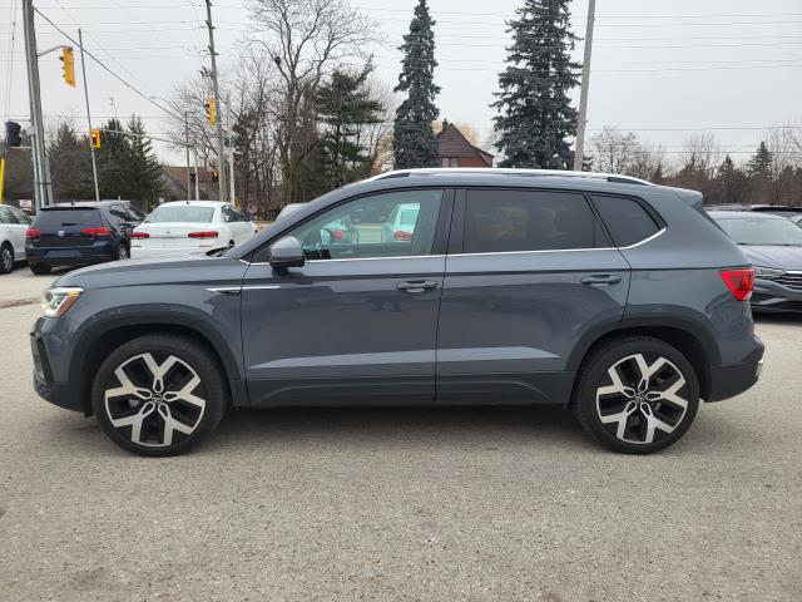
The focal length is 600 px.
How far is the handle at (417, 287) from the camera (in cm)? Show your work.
Endpoints: (396, 286), (438, 286)
True size ≈ 22.7 cm
Size in pixels = 438 − 396 = 42 px
Distance = focal length × true size / size in pixels = 600 × 22.7 / 42 = 324.3 cm
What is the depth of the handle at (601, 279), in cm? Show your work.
Endpoints: (580, 279), (622, 279)
True size ≈ 22.0 cm
Size in pixels = 622 − 580 = 42 px
Distance = focal length × true size / size in pixels = 600 × 22.0 / 42 = 314.3 cm
